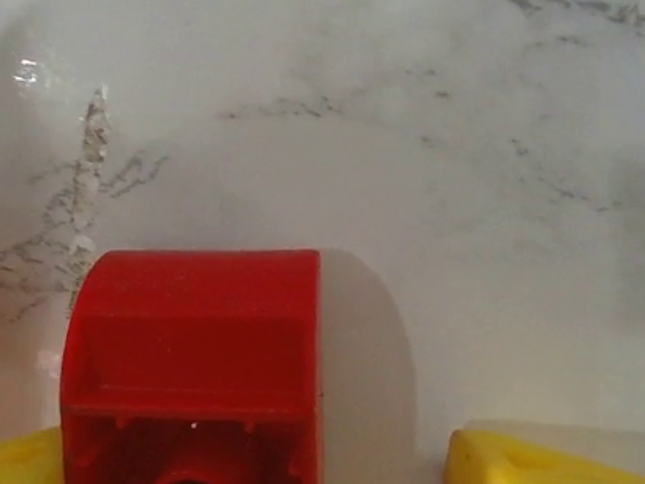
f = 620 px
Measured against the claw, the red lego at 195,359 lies left.
